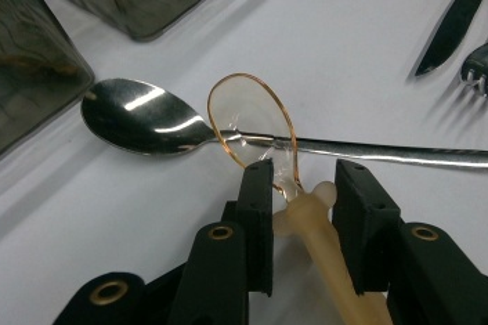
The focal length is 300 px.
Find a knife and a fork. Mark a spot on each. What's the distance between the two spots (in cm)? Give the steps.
Knife: at (454, 26), depth ≈ 17.4 cm
Fork: at (485, 65), depth ≈ 16.1 cm
Difference in the image plane ≈ 2.9 cm
Depth difference = 17.4 - 16.1 = 1.3 cm
Straight-line distance = √(difference in the image plane² + depth difference²) = √(2.9² + 1.3²) = 3.2 cm
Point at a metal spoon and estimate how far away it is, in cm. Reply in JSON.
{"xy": [136, 115], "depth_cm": 12.3}
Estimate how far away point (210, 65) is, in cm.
16.0
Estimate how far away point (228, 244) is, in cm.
6.5
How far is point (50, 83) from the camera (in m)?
0.131
